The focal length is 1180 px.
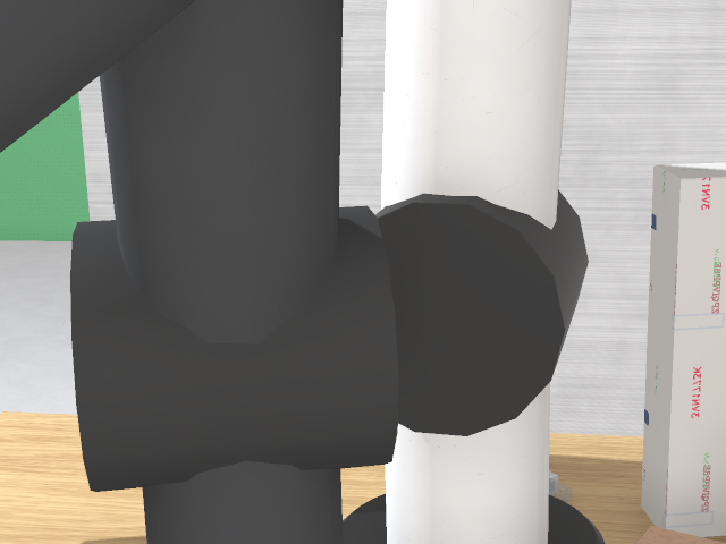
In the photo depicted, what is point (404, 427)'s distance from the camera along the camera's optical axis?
0.52 m

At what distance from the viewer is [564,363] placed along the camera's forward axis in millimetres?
957

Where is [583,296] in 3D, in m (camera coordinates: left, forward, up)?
(-0.176, 0.940, -0.019)

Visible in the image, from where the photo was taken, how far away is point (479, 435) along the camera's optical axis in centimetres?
50.5

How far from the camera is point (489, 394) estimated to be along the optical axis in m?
0.48

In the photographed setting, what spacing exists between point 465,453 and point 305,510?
0.410 ft

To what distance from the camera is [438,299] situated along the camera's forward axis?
0.47m

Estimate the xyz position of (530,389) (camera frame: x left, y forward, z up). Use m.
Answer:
(-0.067, 0.474, -0.047)

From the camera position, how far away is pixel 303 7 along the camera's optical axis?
31.2cm

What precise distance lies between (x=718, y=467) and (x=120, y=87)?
1.338ft

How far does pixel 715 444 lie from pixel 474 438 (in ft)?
0.56

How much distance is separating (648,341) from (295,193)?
13.37 inches

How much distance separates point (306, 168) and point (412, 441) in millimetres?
207

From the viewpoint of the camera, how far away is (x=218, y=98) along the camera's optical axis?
31.7 cm

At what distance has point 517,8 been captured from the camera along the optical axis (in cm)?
45.9

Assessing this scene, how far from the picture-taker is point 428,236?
469mm

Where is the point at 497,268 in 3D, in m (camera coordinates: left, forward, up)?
(-0.053, 0.465, 0.002)

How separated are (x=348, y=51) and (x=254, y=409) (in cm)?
59.3
